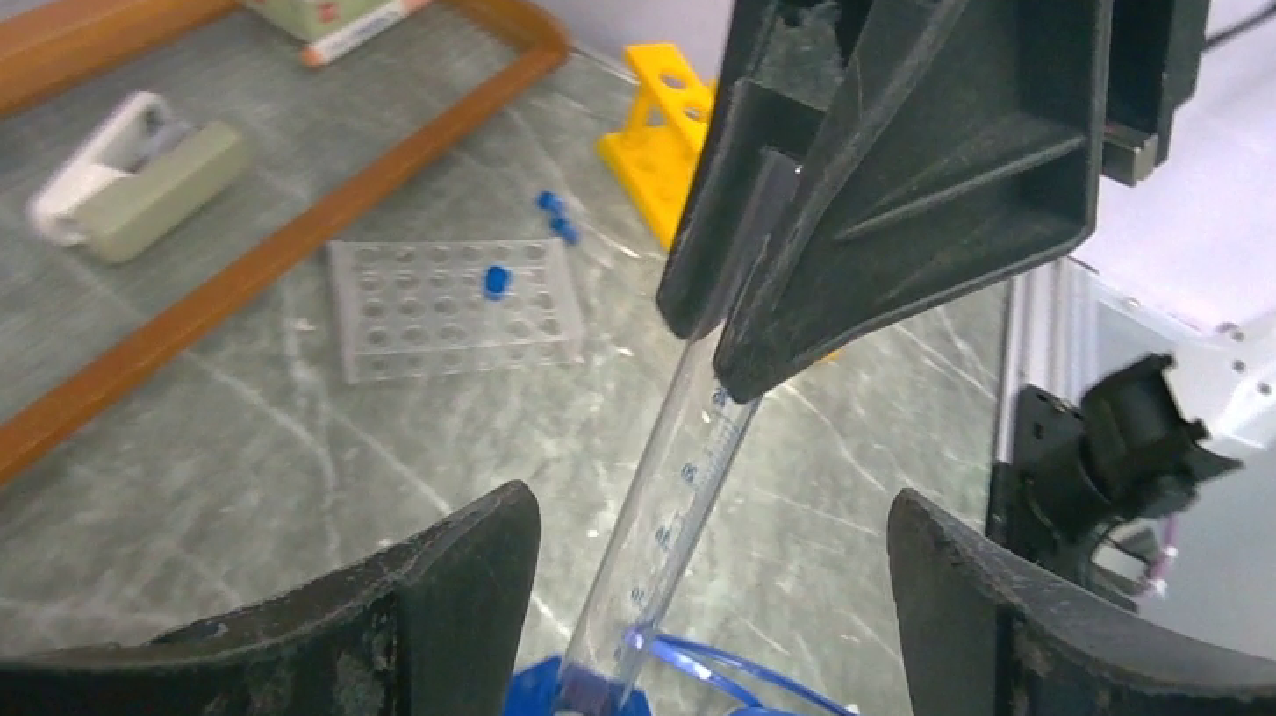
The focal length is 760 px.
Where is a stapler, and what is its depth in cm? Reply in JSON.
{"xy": [151, 164], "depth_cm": 40.1}
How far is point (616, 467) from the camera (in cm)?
46.0
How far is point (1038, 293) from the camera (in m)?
0.692
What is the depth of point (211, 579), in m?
0.355
